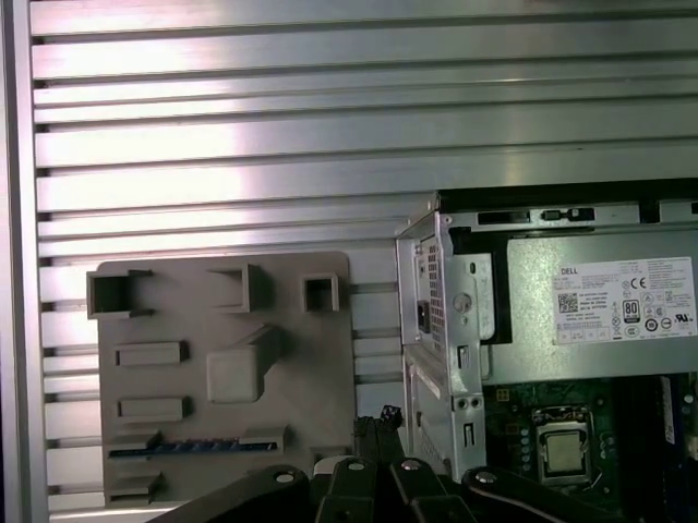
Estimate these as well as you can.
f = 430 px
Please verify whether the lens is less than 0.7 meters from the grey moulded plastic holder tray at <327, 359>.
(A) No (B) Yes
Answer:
B
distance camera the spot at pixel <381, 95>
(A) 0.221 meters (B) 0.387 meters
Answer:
B
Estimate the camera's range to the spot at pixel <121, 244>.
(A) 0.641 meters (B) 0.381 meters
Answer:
B
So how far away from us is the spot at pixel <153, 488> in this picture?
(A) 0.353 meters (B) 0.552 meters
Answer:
A
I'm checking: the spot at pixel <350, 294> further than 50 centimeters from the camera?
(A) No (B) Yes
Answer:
A
